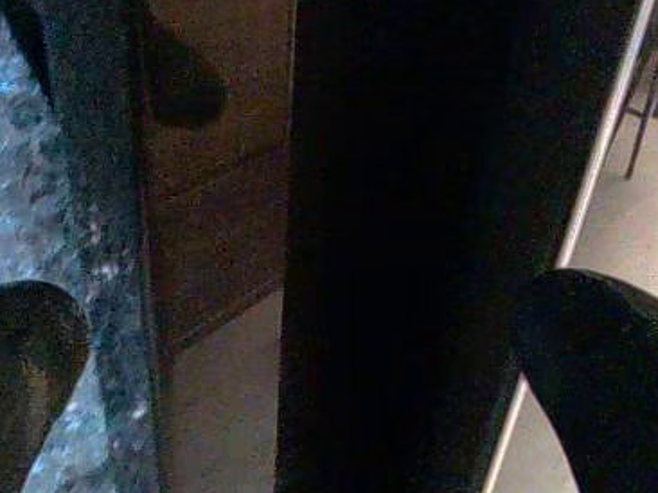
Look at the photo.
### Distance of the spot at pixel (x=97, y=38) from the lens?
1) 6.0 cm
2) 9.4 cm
2) 9.4 cm

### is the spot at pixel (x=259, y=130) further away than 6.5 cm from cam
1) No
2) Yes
2) Yes

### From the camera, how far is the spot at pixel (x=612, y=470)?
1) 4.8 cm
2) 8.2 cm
2) 8.2 cm

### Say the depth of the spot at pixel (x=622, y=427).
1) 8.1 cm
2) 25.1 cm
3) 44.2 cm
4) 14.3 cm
1) 8.1 cm

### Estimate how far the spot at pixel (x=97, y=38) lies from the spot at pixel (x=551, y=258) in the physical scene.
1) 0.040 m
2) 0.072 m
2) 0.072 m

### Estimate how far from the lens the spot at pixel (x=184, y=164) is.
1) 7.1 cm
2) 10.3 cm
2) 10.3 cm

